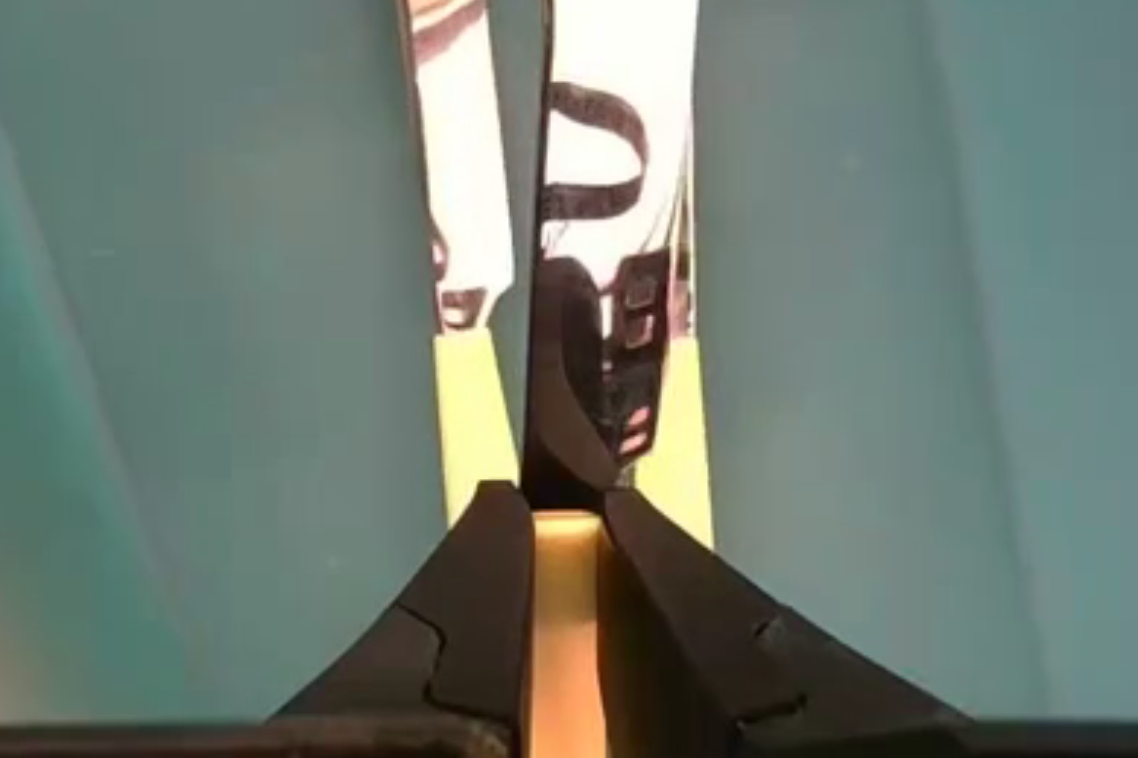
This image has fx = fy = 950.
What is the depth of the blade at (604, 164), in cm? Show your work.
Physical size ≈ 1.6 cm
Endpoints: (542, 161), (685, 169)
Size in the image = √((685 − 542)² + (169 − 161)²) = 143 px
Depth = focal length × physical size ÷ size in the image = 950 × 1.6 ÷ 143 = 10.6 cm
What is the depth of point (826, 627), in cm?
19.5
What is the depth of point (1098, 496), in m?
0.190
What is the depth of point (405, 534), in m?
0.192
